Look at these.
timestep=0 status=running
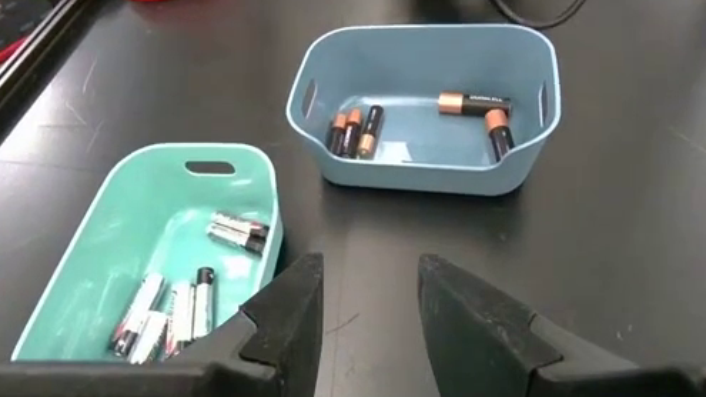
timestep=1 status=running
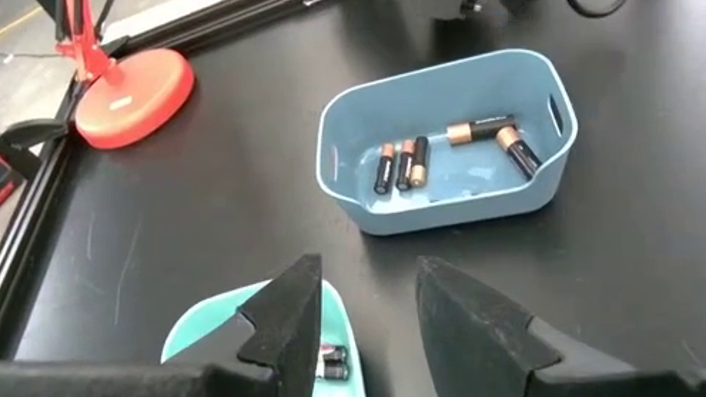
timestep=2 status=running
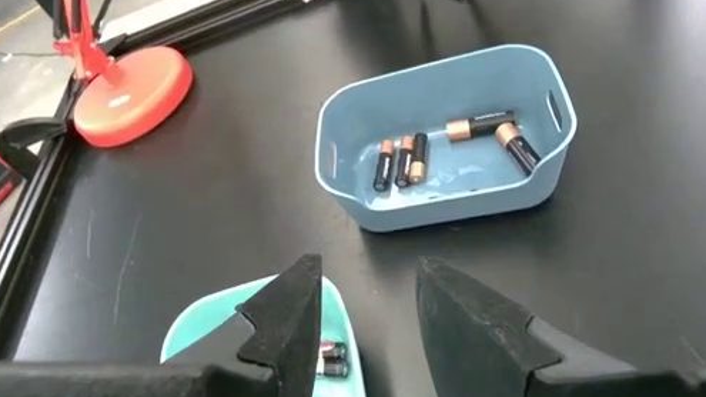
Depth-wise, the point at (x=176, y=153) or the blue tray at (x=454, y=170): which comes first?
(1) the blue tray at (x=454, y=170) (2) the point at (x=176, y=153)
(1) the blue tray at (x=454, y=170)
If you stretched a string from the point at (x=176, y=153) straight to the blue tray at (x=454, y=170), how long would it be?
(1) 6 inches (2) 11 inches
(2) 11 inches
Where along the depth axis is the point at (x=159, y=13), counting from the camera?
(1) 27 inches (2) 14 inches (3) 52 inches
(1) 27 inches
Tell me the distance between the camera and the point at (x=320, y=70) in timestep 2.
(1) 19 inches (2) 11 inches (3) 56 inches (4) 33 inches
(1) 19 inches
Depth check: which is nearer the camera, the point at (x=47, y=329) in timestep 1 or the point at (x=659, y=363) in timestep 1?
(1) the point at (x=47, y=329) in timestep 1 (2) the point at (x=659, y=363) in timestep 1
(2) the point at (x=659, y=363) in timestep 1
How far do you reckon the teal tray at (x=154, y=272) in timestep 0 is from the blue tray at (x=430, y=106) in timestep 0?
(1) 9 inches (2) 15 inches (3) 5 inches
(1) 9 inches
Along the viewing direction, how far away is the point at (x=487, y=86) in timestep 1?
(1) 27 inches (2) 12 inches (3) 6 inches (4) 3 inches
(2) 12 inches
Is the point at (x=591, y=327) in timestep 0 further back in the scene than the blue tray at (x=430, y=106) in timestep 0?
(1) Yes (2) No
(2) No
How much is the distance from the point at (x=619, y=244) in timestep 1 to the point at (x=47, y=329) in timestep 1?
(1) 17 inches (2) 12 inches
(1) 17 inches
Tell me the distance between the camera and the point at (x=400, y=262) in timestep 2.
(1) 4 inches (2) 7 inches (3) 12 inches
(3) 12 inches
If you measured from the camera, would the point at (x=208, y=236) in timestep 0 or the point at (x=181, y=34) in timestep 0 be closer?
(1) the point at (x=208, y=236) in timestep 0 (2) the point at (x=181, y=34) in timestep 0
(1) the point at (x=208, y=236) in timestep 0
